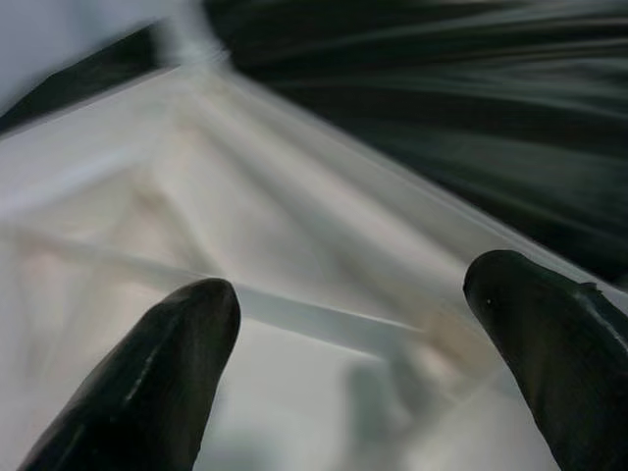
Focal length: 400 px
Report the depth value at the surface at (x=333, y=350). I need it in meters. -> 0.179
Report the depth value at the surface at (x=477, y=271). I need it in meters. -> 0.099
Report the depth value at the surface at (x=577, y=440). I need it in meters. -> 0.066
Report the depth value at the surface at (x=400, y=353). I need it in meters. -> 0.178
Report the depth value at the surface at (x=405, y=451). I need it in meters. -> 0.153
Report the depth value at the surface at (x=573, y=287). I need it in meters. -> 0.072
